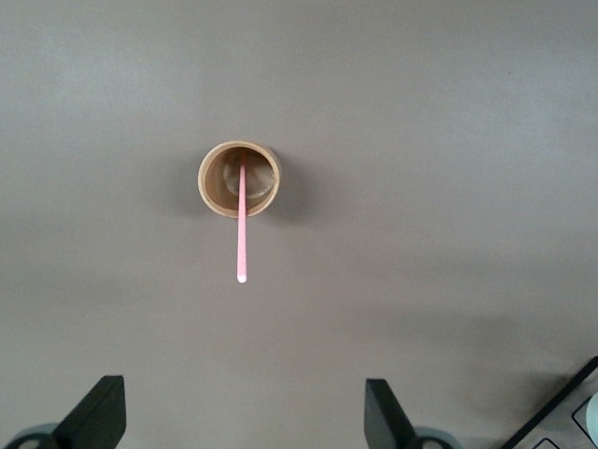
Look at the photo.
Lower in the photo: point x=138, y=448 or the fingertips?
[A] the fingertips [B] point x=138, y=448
B
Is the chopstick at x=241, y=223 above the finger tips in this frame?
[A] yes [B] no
A
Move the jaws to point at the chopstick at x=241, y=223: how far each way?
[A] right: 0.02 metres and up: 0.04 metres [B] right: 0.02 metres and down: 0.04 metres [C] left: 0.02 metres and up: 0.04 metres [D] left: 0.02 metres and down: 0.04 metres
C
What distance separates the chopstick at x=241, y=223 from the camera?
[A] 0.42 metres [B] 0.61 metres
A
